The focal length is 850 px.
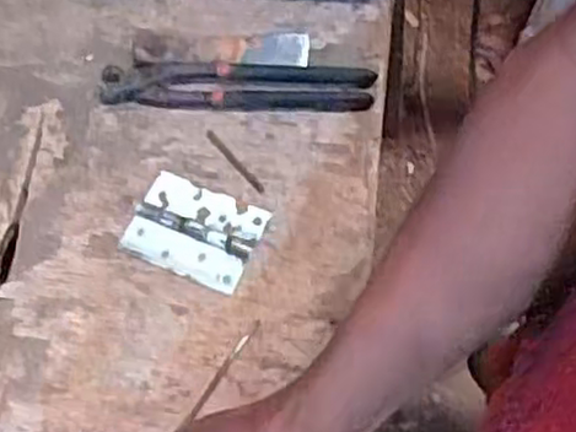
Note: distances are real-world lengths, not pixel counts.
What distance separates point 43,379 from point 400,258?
0.33 metres

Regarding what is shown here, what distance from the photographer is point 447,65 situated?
1.26 m

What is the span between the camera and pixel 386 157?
4.082 ft

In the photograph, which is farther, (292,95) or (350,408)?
(292,95)

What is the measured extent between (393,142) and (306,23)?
21.04 inches

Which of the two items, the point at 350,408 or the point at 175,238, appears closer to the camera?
the point at 350,408

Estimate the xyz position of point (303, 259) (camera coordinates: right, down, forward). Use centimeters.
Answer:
(1.3, 3.2, 64.0)

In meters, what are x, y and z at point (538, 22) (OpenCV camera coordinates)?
(0.376, -0.290, 1.240)

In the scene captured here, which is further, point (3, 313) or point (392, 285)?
point (3, 313)

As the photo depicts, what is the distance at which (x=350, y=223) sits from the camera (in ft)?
2.13

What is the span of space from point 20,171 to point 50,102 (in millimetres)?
64

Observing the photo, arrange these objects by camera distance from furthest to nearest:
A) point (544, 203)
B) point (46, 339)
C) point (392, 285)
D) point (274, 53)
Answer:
point (274, 53)
point (46, 339)
point (392, 285)
point (544, 203)

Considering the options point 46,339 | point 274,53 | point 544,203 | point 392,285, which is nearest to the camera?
point 544,203

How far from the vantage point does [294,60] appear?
2.275 feet

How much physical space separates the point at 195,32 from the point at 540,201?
42.9cm

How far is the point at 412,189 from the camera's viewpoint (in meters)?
1.27

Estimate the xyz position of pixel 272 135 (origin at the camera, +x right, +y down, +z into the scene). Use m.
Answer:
(-0.012, -0.065, 0.684)

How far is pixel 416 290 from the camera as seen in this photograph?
15.94 inches

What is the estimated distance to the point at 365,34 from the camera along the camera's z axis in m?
0.71

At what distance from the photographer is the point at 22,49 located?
737 mm

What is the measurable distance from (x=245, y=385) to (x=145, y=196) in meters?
0.17

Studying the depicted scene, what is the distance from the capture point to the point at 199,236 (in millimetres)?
652

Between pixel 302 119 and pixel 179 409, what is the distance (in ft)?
0.79
